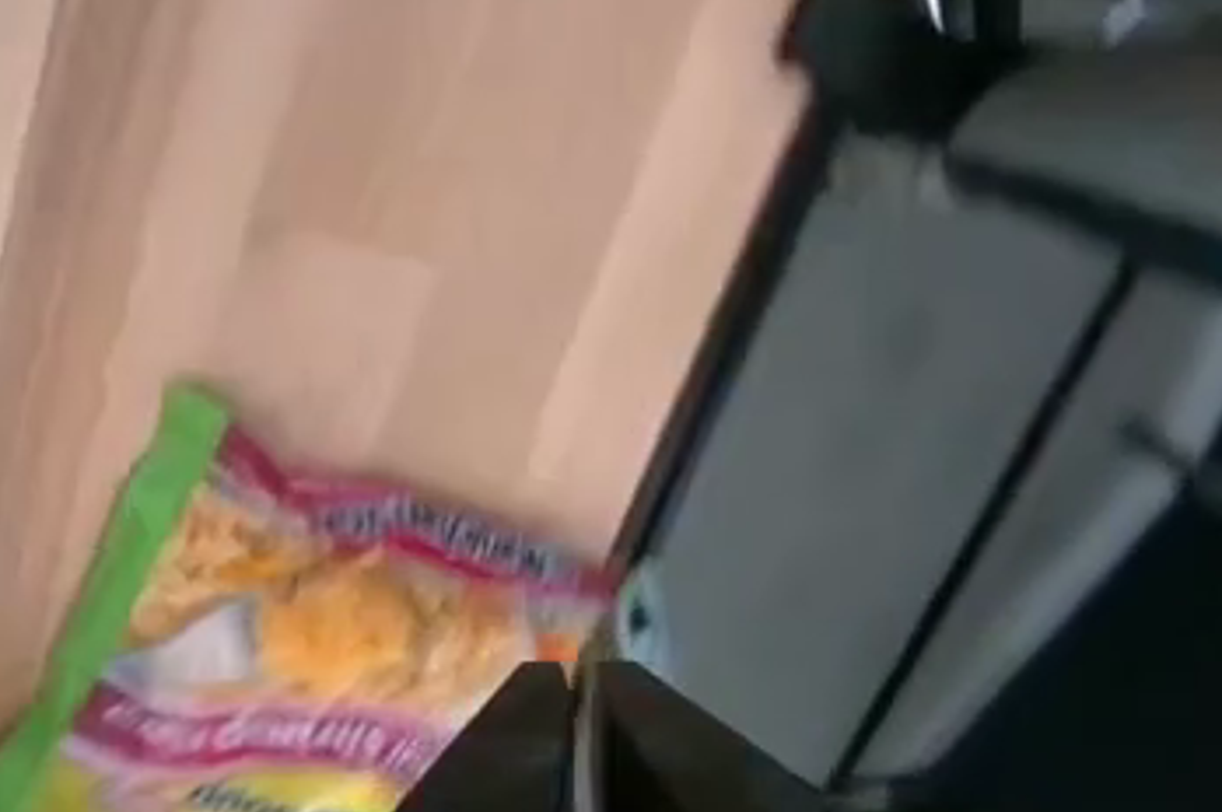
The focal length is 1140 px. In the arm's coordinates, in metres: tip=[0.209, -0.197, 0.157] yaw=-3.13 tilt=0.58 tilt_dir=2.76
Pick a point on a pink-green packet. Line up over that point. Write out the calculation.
Pink-green packet: at (260, 691)
Where the gripper would land: (109, 253)
Gap right in the picture: about 0.009 m
Gap up in the picture: about -0.096 m
Picture right, in the arm's axes = (cos(yaw), sin(yaw)) = (cos(-3.13), sin(-3.13)) = (-1.000, -0.012)
Picture up, in the arm's axes = (-sin(yaw), cos(yaw)) = (0.012, -1.000)
Move = gap right * picture right + gap up * picture up = 0.009 * (-1.000, -0.012) + (-0.096) * (0.012, -1.000) = (-0.010, 0.096) m
Target = tip + move = (0.209, -0.197) + (-0.010, 0.096) = (0.199, -0.101) m
Distance to move = sqrt((-0.010)^2 + 0.096^2) = 0.097 m
Lined up already (within 0.02 m)? 0.097 >= 0.02, so no
